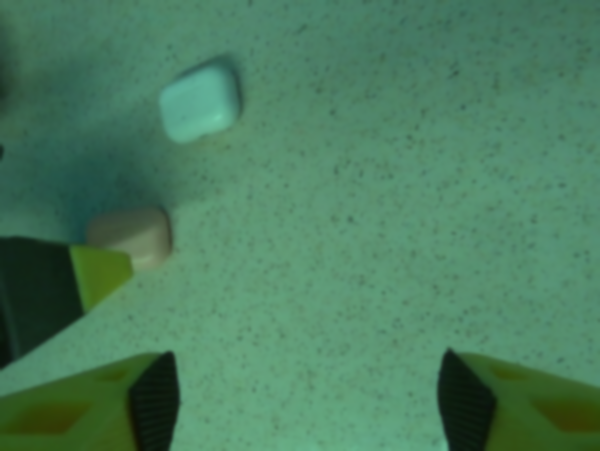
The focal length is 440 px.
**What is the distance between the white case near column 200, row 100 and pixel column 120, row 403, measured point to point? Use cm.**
24.6

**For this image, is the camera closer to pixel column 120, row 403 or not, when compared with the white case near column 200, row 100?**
Yes.

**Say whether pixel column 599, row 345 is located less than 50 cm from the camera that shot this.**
Yes.

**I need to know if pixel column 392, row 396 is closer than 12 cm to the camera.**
No.

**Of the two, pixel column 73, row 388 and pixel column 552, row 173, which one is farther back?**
pixel column 552, row 173

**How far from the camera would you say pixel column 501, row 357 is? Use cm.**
23.0

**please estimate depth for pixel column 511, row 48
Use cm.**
22.9

